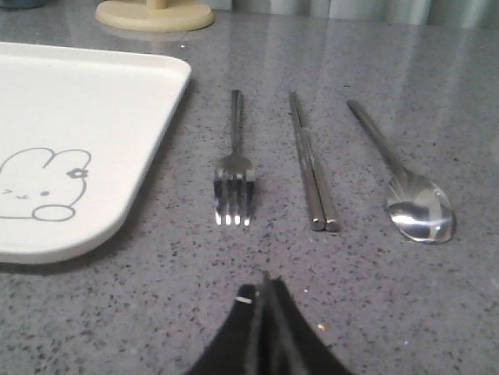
The forward offset of the silver fork seen at column 235, row 166 from the gripper's fingertips along the approach axis is 135 mm.
Measured against the claw, the silver fork seen at column 235, row 166 lies left.
Horizontally, the spoon seen at column 407, row 183 is offset from the gripper to the right.
Distance from the fingertips to the tray seen at column 51, row 140: 222 mm.
The spoon seen at column 407, row 183 lies ahead of the gripper tips, along the gripper axis, by 154 mm.
In the wrist camera image, the vertical offset of the silver fork seen at column 235, row 166 from the gripper's pointing line is 3 mm up.
